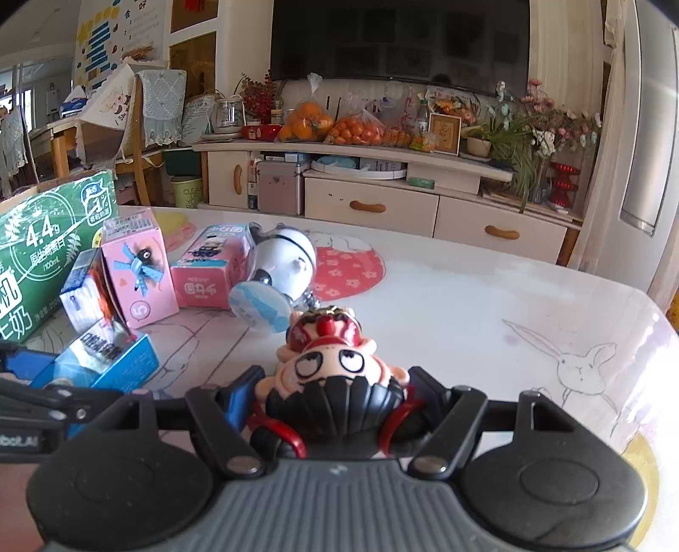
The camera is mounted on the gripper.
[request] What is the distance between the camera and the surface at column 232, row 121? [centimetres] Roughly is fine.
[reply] around 120 cm
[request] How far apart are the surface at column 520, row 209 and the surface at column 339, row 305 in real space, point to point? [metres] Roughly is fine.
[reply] around 1.02 m
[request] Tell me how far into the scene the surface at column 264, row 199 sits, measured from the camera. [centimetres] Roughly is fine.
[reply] around 122 cm
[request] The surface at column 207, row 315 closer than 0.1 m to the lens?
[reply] no
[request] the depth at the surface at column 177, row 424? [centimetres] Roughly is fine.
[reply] around 8 cm
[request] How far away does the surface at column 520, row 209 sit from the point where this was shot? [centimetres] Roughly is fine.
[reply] around 95 cm
